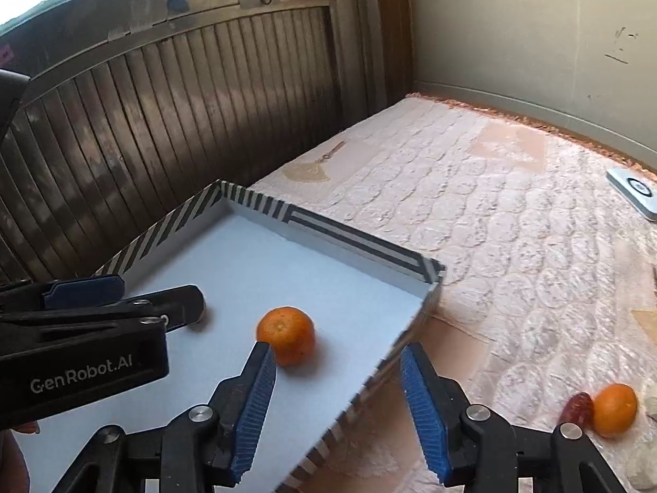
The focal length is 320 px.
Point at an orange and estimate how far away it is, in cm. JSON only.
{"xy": [285, 335], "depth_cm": 17.0}
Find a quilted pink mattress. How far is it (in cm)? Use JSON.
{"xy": [514, 232], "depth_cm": 24.7}
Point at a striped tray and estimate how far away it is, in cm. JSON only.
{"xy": [362, 245], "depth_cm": 21.6}
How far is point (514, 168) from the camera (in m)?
0.321
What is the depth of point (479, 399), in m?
0.157
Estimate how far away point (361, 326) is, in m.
0.201
